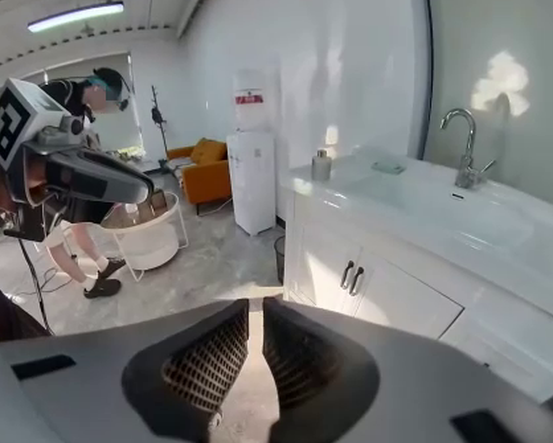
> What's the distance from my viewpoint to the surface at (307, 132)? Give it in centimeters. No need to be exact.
Looks like 120 cm.
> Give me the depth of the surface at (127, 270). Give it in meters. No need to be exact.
It's 1.30 m away.
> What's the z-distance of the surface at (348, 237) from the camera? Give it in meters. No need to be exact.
Somewhere near 0.58 m.
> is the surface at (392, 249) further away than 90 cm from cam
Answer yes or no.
No.
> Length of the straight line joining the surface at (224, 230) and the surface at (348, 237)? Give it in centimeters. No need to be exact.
That's roughly 142 cm.
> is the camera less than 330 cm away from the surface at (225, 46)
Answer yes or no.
Yes.
